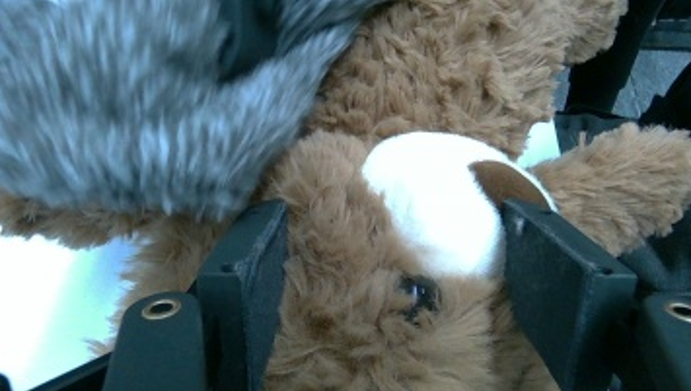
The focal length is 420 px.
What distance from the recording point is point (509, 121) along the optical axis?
125mm

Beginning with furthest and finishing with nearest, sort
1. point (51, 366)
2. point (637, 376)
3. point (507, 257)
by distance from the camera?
point (51, 366), point (507, 257), point (637, 376)

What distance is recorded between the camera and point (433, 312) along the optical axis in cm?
7.9

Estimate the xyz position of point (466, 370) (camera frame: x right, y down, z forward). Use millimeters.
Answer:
(22, 32, 76)

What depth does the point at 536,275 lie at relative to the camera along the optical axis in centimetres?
7.5

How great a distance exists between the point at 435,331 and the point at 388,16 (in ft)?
0.28

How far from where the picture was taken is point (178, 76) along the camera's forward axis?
3.92 inches

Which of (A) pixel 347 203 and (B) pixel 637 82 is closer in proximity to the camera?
(A) pixel 347 203

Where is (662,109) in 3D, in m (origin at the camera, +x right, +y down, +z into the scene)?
(0.240, -0.065, 0.312)

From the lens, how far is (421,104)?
0.11 meters

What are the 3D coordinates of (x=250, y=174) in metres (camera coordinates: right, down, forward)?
(-0.020, -0.005, 0.091)

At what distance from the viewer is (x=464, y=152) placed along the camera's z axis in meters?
0.09

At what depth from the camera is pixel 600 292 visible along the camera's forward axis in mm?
63

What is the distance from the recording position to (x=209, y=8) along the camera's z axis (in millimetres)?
101

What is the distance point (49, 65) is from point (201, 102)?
0.104 ft

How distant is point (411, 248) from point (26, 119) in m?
0.09

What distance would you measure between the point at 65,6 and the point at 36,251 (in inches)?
6.50

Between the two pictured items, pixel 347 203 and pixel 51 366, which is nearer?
pixel 347 203

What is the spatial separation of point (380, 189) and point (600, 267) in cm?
4.3

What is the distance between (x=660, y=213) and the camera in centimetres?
9.8

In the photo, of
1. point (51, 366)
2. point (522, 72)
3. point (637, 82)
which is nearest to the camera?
point (522, 72)

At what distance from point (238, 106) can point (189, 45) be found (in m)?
0.02

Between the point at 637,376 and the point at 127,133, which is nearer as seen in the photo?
the point at 637,376
